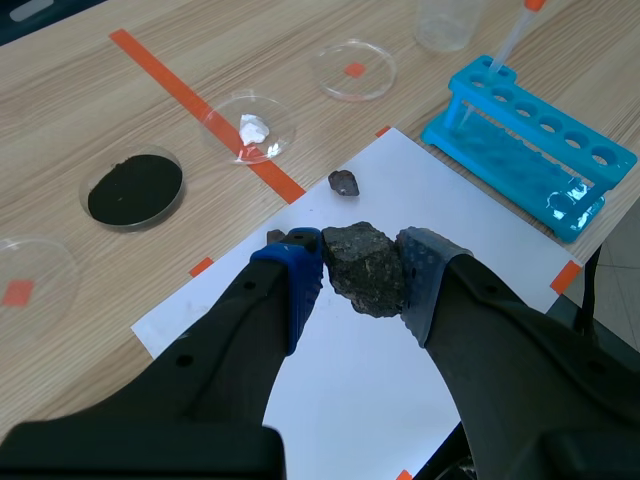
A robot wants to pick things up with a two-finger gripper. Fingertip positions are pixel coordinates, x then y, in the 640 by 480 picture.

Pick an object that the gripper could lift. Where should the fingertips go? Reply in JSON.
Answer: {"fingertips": [[229, 137], [279, 130]]}

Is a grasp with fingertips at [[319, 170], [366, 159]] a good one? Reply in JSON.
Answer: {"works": false, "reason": "misses"}

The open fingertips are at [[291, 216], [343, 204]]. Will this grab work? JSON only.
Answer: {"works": false, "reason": "misses"}

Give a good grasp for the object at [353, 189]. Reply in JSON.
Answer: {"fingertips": [[319, 179], [369, 195]]}

